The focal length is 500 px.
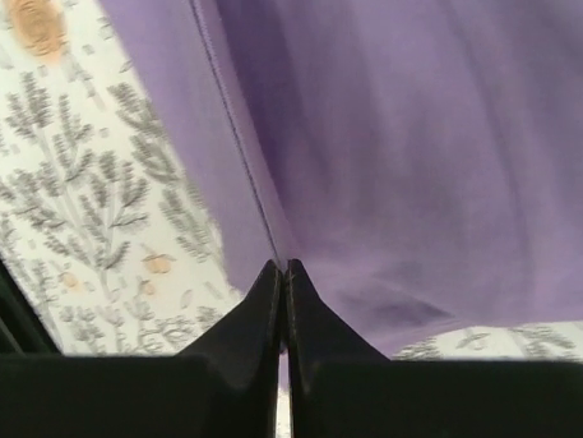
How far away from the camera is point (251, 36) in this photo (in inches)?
6.45

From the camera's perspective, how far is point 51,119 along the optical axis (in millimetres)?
228

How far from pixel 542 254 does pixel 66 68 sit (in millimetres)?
198

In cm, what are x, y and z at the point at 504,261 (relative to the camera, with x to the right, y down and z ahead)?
(6.9, 1.4, 16.2)

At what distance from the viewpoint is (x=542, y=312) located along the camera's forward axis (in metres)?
0.167

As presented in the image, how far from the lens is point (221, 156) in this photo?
0.651 ft

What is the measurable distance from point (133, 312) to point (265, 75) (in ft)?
0.535

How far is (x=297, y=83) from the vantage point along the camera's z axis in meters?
0.165

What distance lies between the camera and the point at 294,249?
7.61 inches

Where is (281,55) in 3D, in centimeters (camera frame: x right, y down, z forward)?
(-0.3, -5.4, 16.3)

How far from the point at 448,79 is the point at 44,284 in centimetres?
25.2

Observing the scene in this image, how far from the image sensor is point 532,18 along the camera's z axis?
0.130 meters

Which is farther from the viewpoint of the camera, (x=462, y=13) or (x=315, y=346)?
(x=462, y=13)

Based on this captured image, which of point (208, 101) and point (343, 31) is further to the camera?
point (208, 101)

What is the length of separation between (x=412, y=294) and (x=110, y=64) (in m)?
0.150

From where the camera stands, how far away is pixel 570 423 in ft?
0.103

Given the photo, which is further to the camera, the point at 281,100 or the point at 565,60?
the point at 281,100
